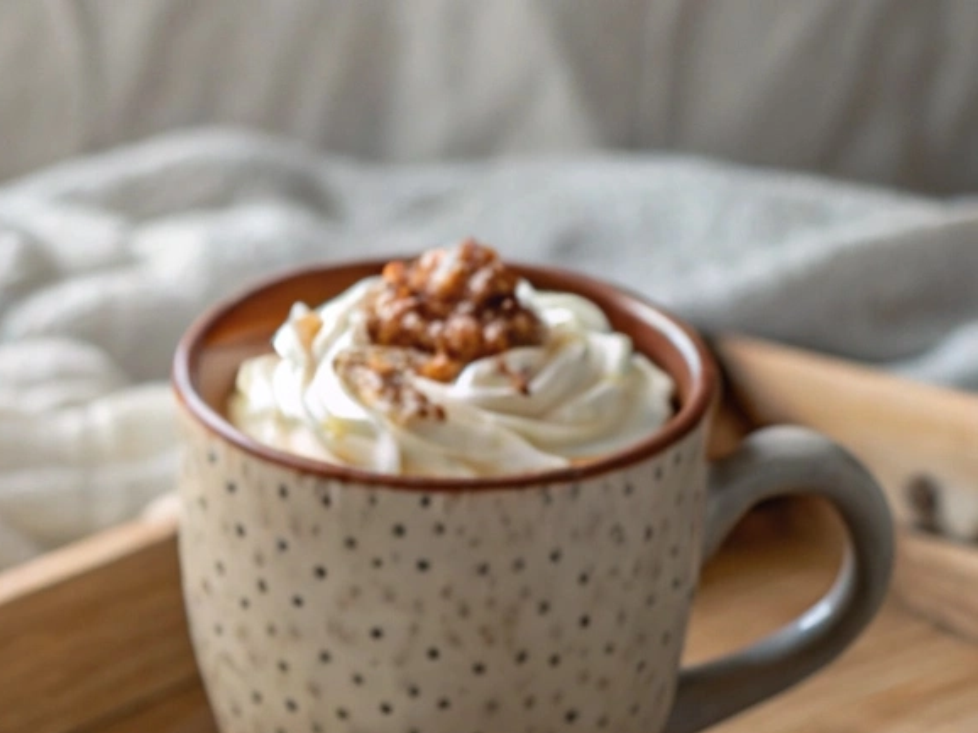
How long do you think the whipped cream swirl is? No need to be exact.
Approximately 3 inches.
